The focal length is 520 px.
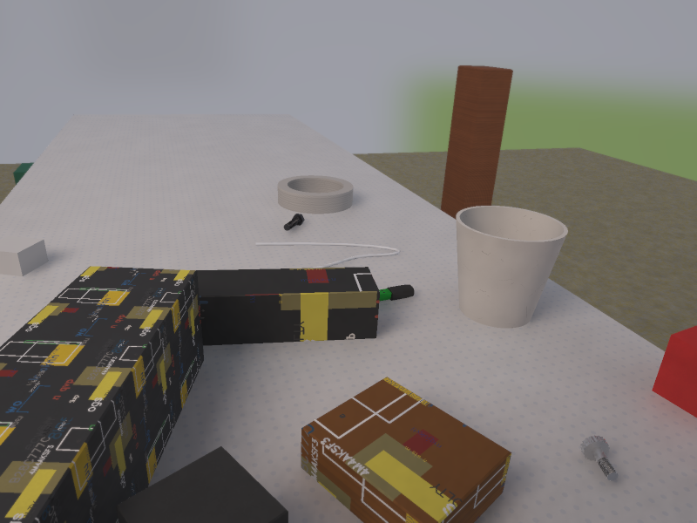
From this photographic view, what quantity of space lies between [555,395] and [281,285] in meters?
0.20

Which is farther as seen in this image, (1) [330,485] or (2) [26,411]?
(1) [330,485]

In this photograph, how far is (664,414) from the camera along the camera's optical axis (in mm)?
329

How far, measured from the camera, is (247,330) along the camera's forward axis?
1.231 feet

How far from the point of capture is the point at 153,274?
323mm

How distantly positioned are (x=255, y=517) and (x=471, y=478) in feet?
0.33

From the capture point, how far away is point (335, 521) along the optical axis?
0.24 m

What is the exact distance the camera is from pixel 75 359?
0.779ft

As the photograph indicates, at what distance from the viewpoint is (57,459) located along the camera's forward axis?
183 mm

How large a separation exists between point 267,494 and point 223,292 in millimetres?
187

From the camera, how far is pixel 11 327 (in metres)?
0.39

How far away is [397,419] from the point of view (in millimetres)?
271

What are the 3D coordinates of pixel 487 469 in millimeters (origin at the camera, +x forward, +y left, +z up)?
(243, -65, -97)

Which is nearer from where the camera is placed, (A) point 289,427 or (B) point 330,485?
(B) point 330,485

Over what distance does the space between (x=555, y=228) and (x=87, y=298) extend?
34.4 cm

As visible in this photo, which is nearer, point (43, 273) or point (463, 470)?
point (463, 470)

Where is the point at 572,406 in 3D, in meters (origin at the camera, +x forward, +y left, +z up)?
(0.332, -0.144, -0.093)
